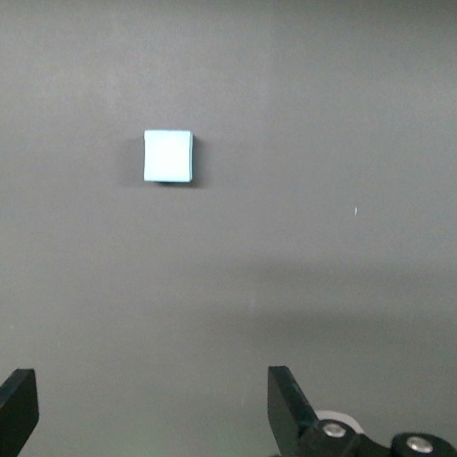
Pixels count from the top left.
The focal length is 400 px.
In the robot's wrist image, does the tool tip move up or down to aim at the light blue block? Up.
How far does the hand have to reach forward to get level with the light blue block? 35.4 cm.
